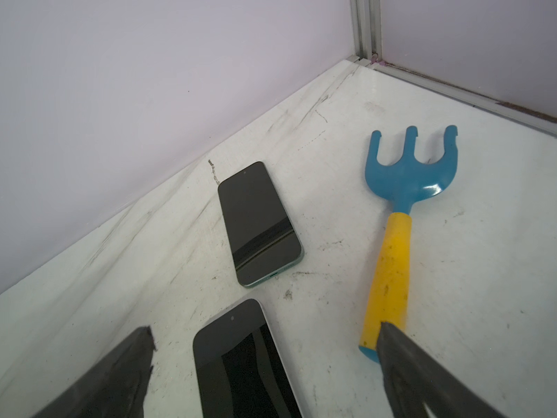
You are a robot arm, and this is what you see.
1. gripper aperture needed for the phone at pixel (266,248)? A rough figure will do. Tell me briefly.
About 7 cm, judging by the image.
